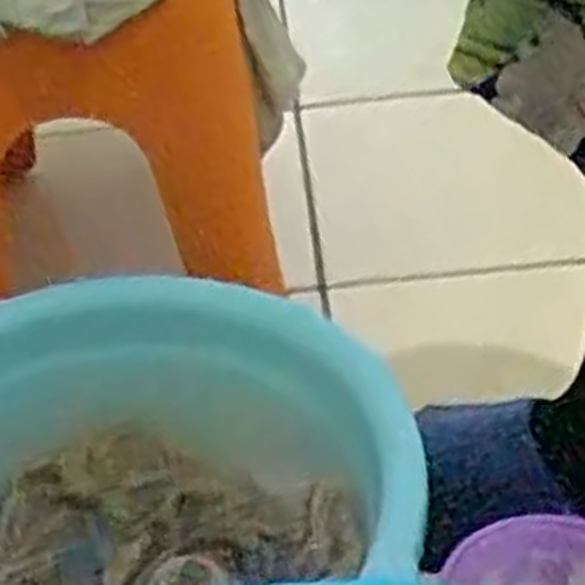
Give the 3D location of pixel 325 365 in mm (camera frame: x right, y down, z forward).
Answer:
(19, 42, 645)

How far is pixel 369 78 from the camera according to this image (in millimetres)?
1467

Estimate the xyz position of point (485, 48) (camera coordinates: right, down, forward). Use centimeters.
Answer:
(8.8, -11.1, 50.9)

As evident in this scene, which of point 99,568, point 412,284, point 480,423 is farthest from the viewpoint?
point 412,284

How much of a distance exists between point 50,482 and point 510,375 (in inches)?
14.09

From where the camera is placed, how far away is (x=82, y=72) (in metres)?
0.654

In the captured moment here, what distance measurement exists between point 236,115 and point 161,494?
0.967 feet

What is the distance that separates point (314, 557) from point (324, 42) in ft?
3.045

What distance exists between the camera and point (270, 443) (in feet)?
2.049

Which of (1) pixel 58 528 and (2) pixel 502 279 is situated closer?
(1) pixel 58 528

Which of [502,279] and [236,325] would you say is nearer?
[236,325]

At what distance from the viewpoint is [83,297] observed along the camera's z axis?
2.204 feet

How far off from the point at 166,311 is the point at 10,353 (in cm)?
9.5

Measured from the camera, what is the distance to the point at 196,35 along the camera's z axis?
690 mm

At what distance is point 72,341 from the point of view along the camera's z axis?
666 mm

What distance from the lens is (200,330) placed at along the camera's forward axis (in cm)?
66.7

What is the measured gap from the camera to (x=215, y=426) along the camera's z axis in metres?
0.637

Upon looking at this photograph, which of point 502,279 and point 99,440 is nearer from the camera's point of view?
point 99,440

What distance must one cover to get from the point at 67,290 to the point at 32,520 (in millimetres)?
145

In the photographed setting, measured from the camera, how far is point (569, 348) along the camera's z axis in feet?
2.678

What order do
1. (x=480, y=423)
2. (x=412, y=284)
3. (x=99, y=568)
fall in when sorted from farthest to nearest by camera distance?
(x=412, y=284)
(x=480, y=423)
(x=99, y=568)

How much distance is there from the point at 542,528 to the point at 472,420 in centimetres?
9.5

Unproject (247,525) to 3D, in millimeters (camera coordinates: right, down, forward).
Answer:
(-23, 120, 585)
